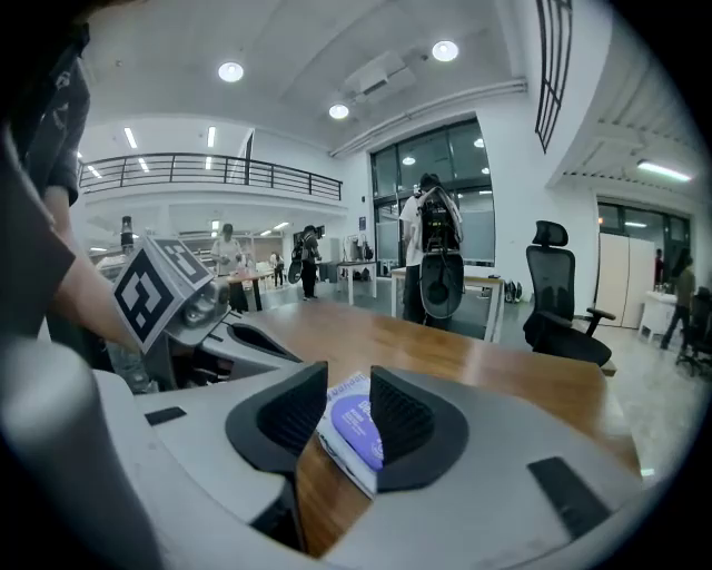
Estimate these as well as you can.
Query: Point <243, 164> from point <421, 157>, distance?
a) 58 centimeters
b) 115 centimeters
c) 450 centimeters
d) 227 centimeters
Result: c
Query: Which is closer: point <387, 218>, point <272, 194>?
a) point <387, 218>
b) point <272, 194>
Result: b
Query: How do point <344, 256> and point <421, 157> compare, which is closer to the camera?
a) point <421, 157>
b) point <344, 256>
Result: a
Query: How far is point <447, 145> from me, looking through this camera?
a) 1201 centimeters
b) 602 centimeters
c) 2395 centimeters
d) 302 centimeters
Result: d
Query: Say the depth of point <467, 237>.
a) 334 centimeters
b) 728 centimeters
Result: a
